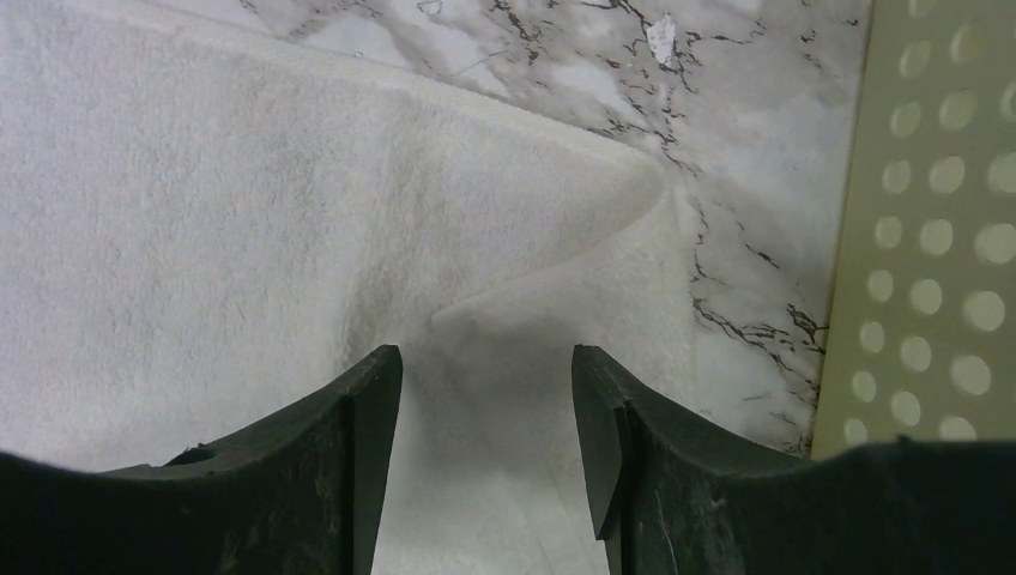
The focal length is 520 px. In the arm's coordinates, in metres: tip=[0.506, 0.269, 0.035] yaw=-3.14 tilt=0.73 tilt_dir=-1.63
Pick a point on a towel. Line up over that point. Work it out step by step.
Towel: pixel (284, 209)
Spot straight below the gripper: (486, 342)
Offset right in the picture ≈ -0.058 m
Offset up in the picture ≈ 0.041 m
Picture right, in the arm's axes = (cos(yaw), sin(yaw)) = (cos(-3.14), sin(-3.14)) = (-1.000, -0.002)
Picture up, in the arm's axes = (-sin(yaw), cos(yaw)) = (0.002, -1.000)
Move = offset right × picture right + offset up × picture up = -0.058 × (-1.000, -0.002) + 0.041 × (0.002, -1.000) = (0.058, -0.041) m
Target = tip + move = (0.506, 0.269) + (0.058, -0.041) = (0.564, 0.228) m
Distance to move = √(0.058² + (-0.041)²) = 0.071 m
Lined up to begin with (within 0.02 m)? 0.071 ≥ 0.02, so no
